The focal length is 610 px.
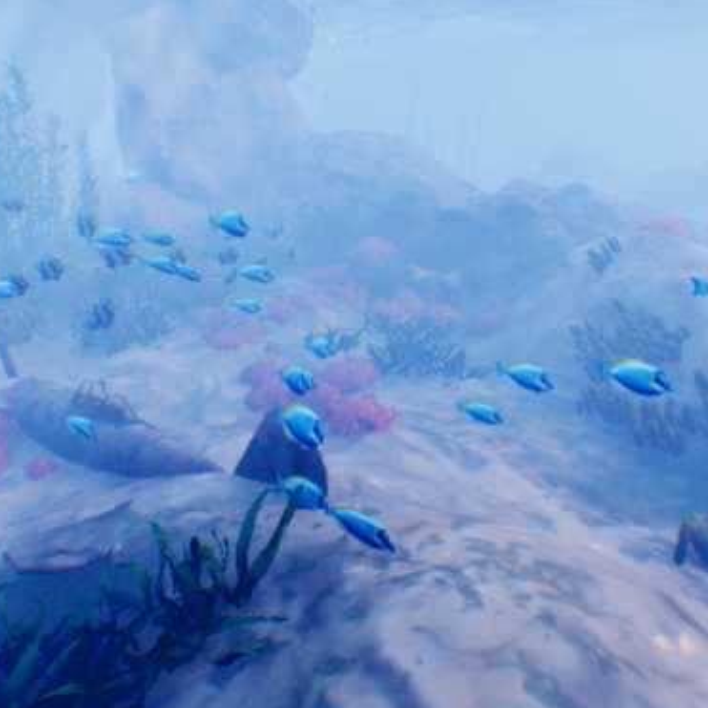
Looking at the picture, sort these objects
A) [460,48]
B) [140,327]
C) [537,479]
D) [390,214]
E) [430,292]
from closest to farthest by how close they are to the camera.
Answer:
[537,479], [140,327], [430,292], [390,214], [460,48]

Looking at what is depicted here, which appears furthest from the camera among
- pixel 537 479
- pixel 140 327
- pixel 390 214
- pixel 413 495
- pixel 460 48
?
pixel 460 48

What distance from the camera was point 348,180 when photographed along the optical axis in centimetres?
2385

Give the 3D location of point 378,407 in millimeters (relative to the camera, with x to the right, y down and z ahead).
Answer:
(428, 850, 11071)

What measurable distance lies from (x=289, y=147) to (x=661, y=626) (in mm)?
26177

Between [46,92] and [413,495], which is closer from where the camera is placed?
[413,495]

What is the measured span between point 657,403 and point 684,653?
807 centimetres

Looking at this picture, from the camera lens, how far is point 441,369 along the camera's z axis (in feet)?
51.1

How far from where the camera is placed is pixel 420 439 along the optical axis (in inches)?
407

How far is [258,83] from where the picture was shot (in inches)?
1068

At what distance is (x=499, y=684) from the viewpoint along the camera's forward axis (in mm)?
3592

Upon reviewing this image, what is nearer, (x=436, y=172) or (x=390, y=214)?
(x=390, y=214)

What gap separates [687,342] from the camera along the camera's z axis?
43.4 feet

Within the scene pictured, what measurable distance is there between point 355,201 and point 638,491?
1608cm

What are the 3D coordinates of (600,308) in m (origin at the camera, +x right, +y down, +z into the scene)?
(6.22, -1.28, 15.56)

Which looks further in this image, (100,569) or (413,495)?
(413,495)

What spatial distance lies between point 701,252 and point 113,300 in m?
16.5

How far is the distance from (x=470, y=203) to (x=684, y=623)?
1709 centimetres

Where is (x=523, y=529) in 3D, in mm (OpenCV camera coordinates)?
(1498, 1495, 5727)

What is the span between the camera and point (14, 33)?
31.9 m

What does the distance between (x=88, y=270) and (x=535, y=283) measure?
15.2m

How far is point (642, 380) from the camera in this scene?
552 cm

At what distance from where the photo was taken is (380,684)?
3715 millimetres
